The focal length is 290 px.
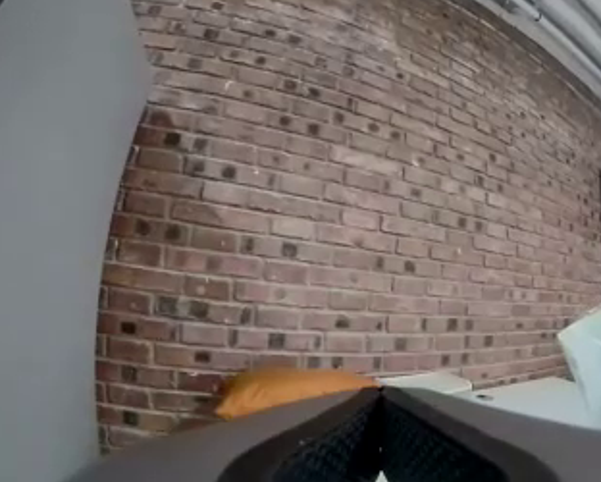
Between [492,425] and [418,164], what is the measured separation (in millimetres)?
936

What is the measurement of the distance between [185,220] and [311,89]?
1.694 ft

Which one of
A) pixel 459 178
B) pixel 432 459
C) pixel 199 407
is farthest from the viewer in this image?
pixel 459 178

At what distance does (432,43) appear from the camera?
97.0 cm

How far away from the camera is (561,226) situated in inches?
40.07

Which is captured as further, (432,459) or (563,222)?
(563,222)

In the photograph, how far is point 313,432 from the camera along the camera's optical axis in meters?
0.075

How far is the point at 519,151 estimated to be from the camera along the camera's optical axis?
3.285 ft

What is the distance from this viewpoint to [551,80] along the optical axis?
3.804 feet

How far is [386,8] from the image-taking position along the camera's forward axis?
944 mm

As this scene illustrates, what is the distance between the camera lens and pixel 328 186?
815mm

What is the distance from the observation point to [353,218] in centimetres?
81.8

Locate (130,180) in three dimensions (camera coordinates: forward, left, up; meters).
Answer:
(0.724, 0.435, 0.150)

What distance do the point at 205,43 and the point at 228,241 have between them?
59.4 centimetres

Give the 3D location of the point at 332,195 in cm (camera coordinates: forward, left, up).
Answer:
(81.5, -8.6, 12.8)

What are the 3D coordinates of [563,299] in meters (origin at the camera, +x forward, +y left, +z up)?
(0.972, -1.191, -0.278)

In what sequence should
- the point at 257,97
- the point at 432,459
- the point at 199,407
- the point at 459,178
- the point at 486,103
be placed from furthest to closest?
the point at 486,103
the point at 459,178
the point at 257,97
the point at 199,407
the point at 432,459

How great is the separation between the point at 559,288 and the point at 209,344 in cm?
141.4

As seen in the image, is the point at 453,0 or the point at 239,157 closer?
the point at 239,157

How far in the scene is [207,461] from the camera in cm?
6.3

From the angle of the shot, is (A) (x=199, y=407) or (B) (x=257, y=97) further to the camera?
(B) (x=257, y=97)

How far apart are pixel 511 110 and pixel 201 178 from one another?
1286 millimetres

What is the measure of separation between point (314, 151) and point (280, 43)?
381mm
